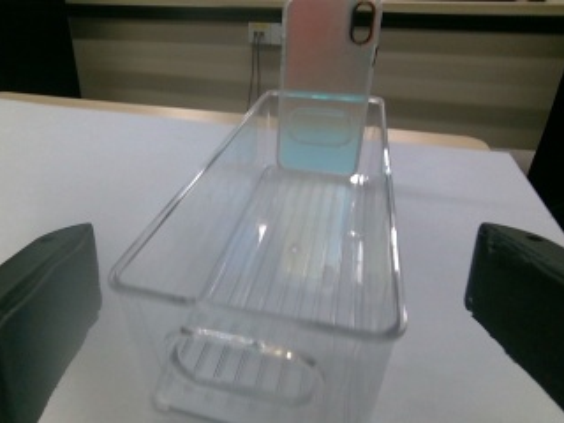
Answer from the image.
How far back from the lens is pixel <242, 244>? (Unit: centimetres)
26.7 centimetres
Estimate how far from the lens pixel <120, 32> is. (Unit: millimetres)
1456 millimetres
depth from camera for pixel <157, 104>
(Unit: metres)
1.598 metres
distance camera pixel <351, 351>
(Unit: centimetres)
12.1 centimetres
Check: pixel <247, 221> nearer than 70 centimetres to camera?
yes
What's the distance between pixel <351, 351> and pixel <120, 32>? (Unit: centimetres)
166.8 centimetres
